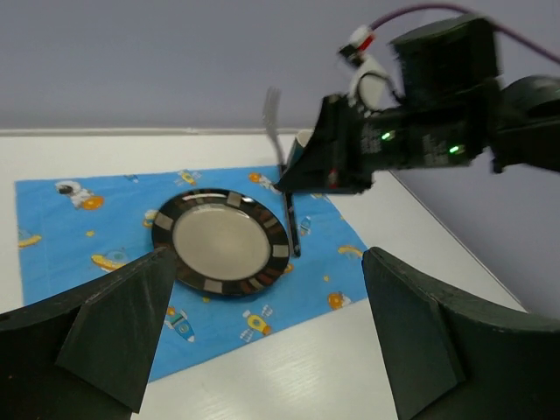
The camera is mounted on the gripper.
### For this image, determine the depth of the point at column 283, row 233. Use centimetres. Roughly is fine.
60 centimetres

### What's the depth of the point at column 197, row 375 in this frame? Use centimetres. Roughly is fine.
41 centimetres

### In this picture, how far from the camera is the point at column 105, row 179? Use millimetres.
581 millimetres

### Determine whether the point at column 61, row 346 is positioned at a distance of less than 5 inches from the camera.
Yes

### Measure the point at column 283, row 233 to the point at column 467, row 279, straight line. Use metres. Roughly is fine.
0.42 metres

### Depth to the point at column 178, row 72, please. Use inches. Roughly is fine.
26 inches

